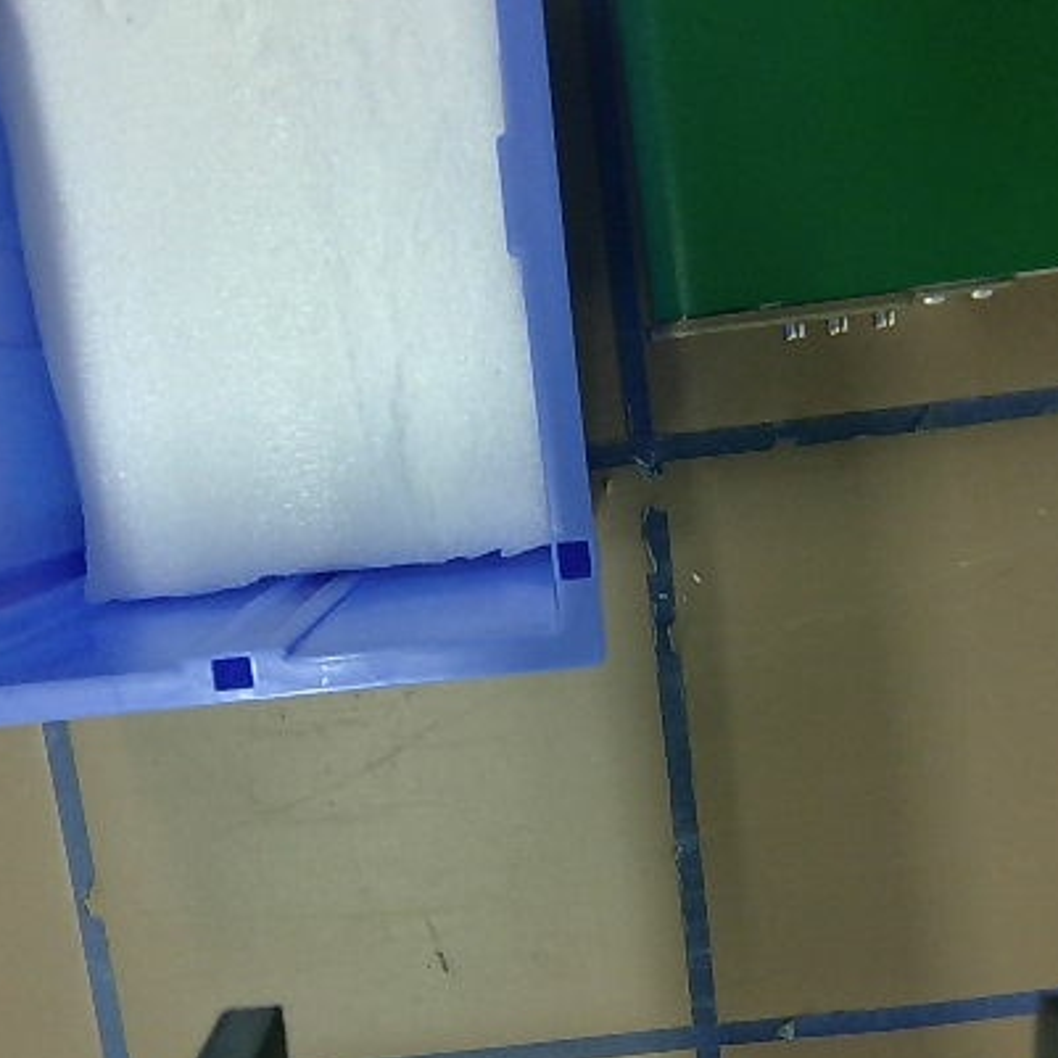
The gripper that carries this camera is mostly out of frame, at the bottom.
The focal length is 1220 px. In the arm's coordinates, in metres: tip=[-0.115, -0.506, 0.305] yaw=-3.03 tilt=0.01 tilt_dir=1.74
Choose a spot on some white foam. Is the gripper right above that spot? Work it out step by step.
White foam: at (251, 138)
Spot straight below the gripper: (594, 643)
Gap right in the picture: about -0.108 m
Gap up in the picture: about 0.176 m
Picture right, in the arm's axes = (cos(yaw), sin(yaw)) = (cos(-3.03), sin(-3.03)) = (-0.994, -0.111)
Picture up, in the arm's axes = (-sin(yaw), cos(yaw)) = (0.111, -0.994)
Move = gap right * picture right + gap up * picture up = -0.108 * (-0.994, -0.111) + 0.176 * (0.111, -0.994) = (0.127, -0.163) m
Goal = tip + move = (-0.115, -0.506) + (0.127, -0.163) = (0.012, -0.669) m
Distance to move = sqrt(0.127^2 + (-0.163)^2) = 0.207 m
Lined up (within 0.02 m)? 0.207 >= 0.02, so no
